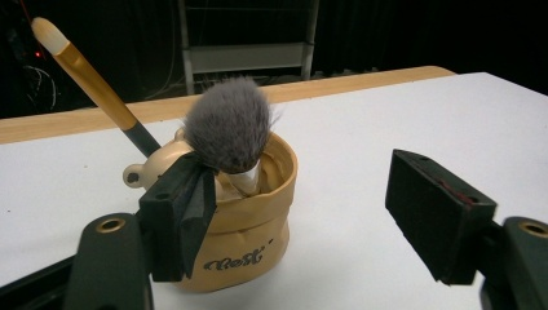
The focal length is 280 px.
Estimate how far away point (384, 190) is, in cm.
25.7
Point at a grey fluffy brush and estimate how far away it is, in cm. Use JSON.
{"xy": [229, 127], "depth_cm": 7.6}
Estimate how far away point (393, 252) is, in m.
0.203
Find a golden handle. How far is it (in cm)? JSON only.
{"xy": [97, 83], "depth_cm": 9.3}
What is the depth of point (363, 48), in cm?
233.8
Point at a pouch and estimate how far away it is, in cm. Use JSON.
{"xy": [242, 218], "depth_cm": 13.7}
